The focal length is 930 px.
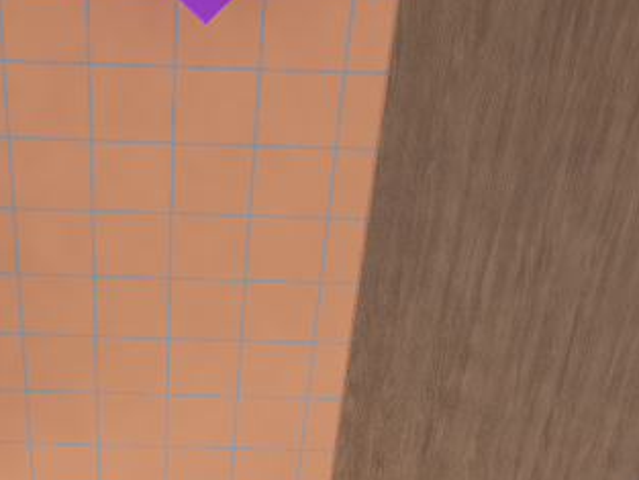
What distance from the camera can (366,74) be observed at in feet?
1.287

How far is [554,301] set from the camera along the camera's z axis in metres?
1.643

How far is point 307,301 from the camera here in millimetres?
452

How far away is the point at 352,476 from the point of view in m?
1.822

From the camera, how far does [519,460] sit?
183.8cm

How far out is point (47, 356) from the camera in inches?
17.88

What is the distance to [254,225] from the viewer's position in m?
0.426
